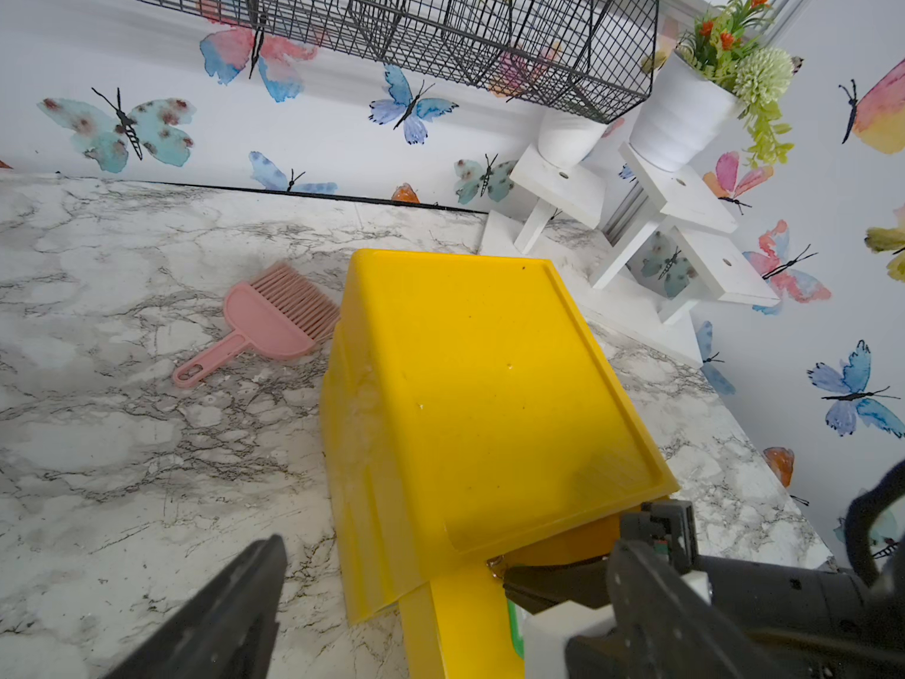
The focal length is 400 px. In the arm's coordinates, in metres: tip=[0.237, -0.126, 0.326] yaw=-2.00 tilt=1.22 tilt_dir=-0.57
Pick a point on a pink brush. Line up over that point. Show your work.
Pink brush: pixel (272, 326)
Spot straight below the gripper: (304, 661)
Offset right in the image ~ -0.103 m
Offset up in the image ~ 0.287 m
Image right, in the arm's axes = (cos(yaw), sin(yaw)) = (cos(-2.00), sin(-2.00)) = (-0.416, -0.909)
Image up, in the arm's axes = (-sin(yaw), cos(yaw)) = (0.909, -0.416)
Move = offset right * image right + offset up * image up = -0.103 * (-0.416, -0.909) + 0.287 * (0.909, -0.416) = (0.304, -0.026) m
Goal = tip + move = (0.237, -0.126) + (0.304, -0.026) = (0.541, -0.152) m
Length of the move = sqrt(0.304**2 + (-0.026)**2) = 0.305 m
Already lined up (within 0.02 m)? 0.305 >= 0.02, so no
